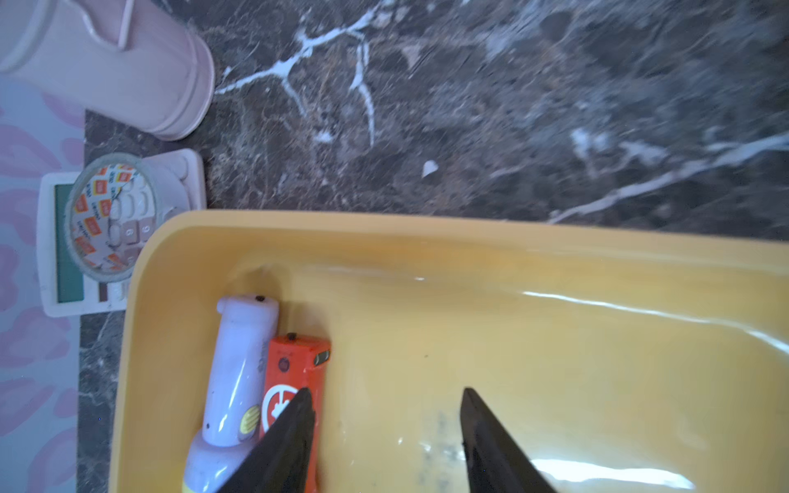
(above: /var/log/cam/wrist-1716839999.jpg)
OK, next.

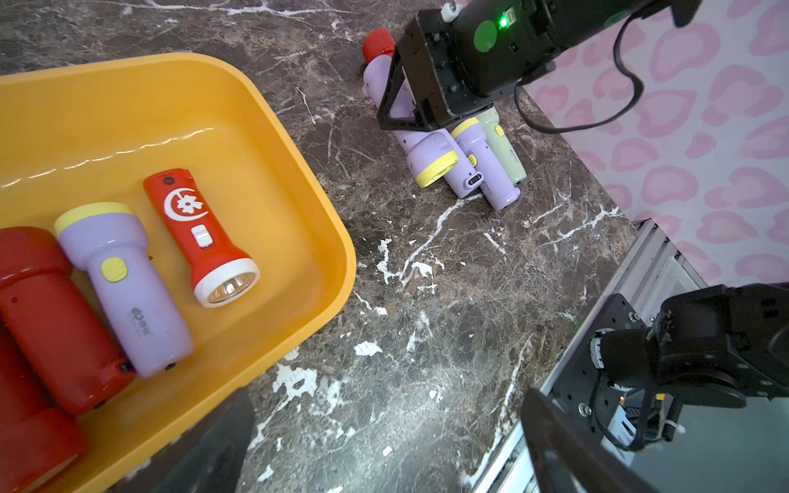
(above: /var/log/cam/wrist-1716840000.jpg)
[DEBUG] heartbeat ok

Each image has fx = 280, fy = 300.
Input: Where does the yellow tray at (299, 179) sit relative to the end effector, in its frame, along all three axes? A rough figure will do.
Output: 7 centimetres to the left; 3 centimetres up; 17 centimetres forward
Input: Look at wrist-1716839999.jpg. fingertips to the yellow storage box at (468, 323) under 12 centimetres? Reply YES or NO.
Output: YES
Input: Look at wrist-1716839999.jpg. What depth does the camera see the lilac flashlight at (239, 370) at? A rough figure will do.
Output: 18 centimetres
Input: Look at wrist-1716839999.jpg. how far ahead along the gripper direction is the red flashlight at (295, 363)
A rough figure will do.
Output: 6 centimetres
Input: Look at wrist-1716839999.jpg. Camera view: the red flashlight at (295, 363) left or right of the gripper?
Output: Left
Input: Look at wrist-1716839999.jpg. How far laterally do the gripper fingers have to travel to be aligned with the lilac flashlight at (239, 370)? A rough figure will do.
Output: 10 centimetres to the left
